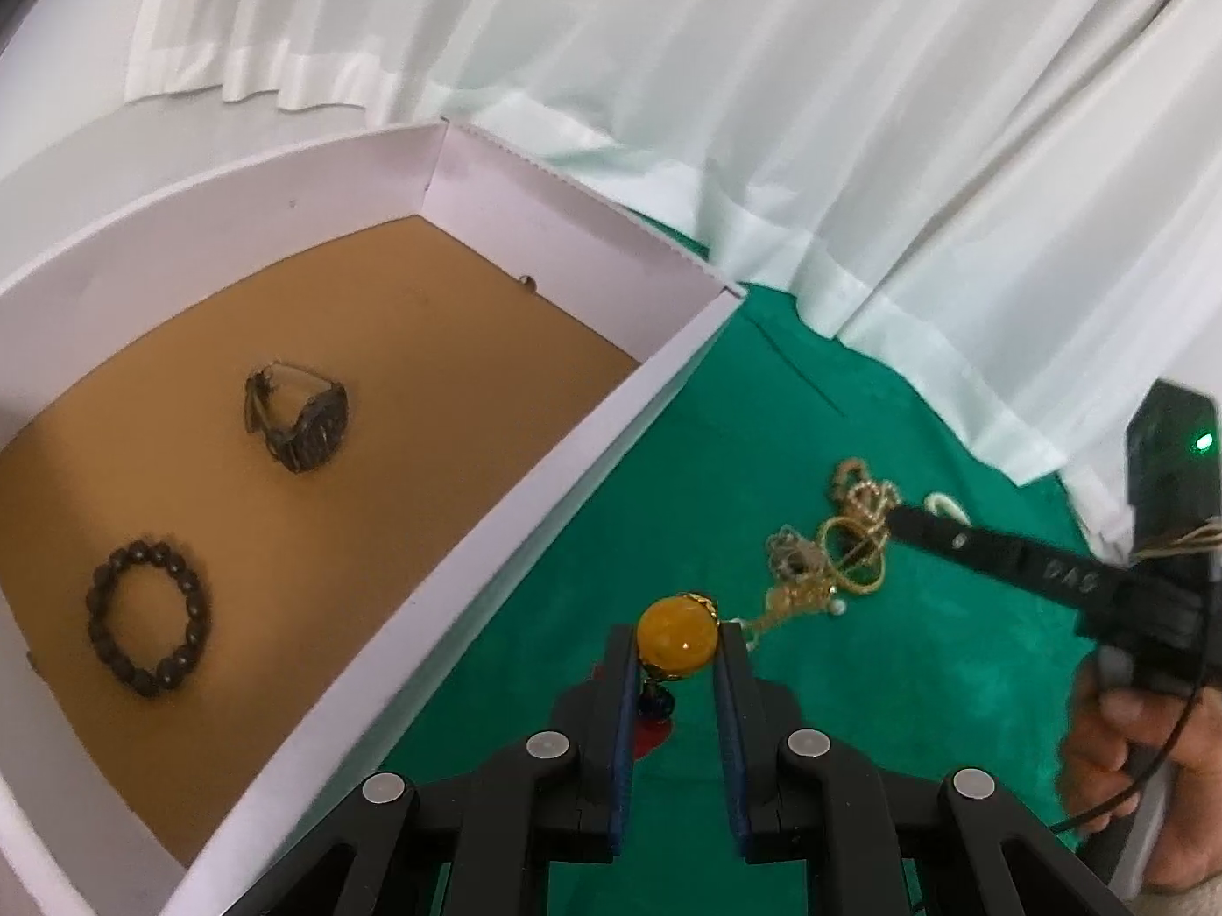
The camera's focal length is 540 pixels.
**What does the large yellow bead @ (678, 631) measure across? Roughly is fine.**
~17 millimetres

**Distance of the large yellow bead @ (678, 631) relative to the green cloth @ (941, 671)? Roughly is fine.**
~385 millimetres

